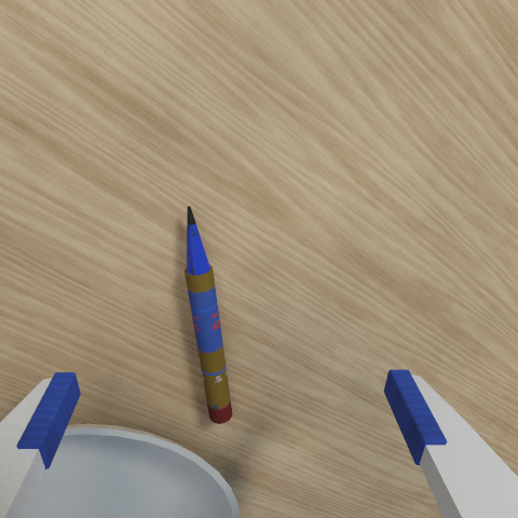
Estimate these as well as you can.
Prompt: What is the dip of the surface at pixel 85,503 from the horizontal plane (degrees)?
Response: 0

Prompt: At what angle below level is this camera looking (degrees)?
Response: 62

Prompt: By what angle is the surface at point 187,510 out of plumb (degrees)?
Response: 60

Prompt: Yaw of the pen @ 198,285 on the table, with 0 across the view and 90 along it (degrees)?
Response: 86

